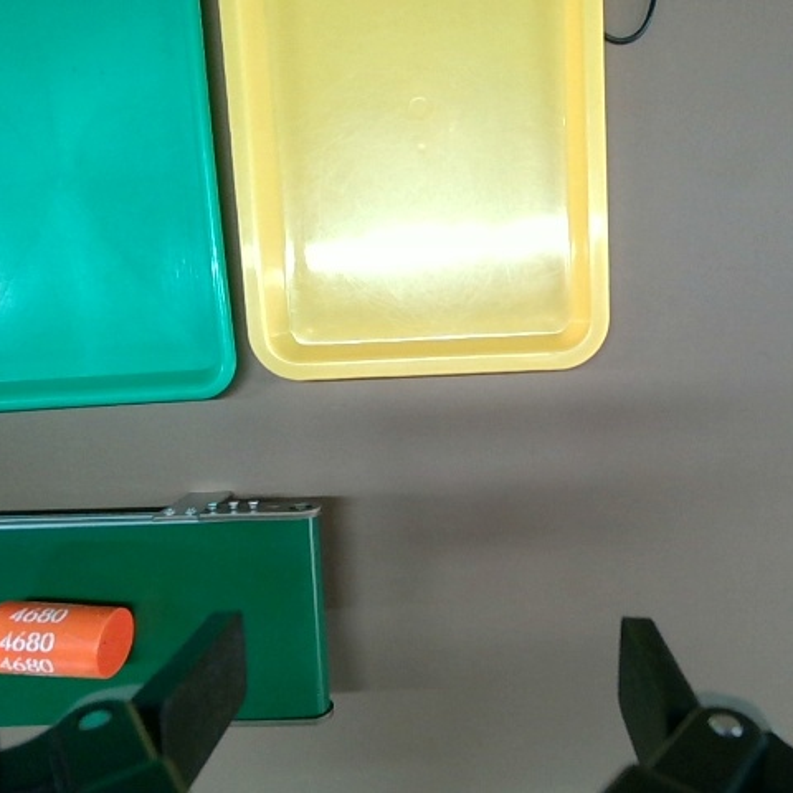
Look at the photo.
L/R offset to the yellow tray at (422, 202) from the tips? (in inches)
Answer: 1.2 in to the left.
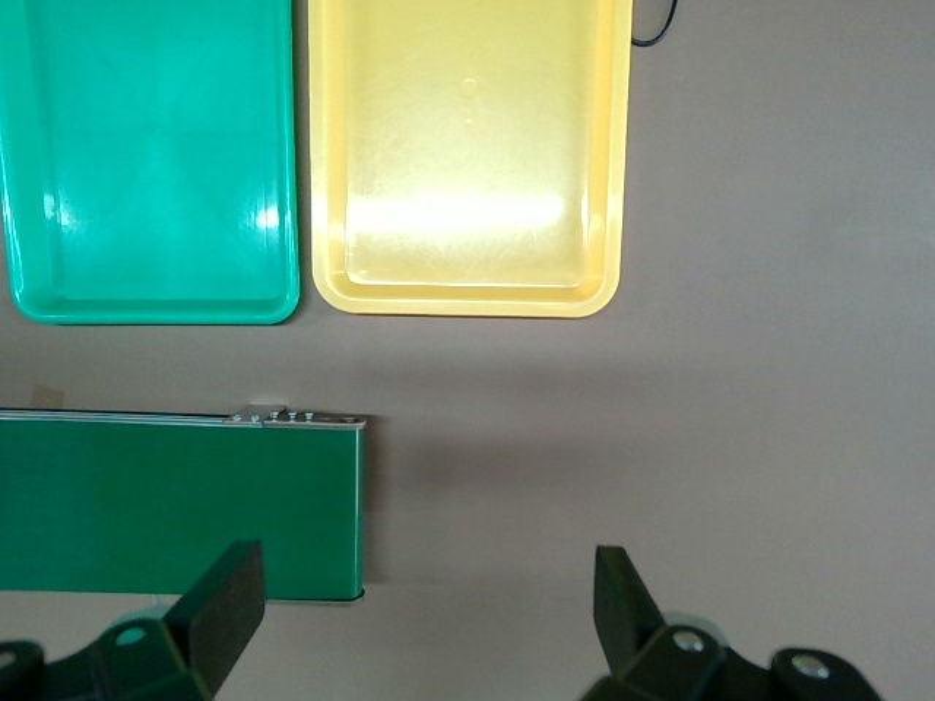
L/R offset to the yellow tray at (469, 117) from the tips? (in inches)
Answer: 0.5 in to the right.
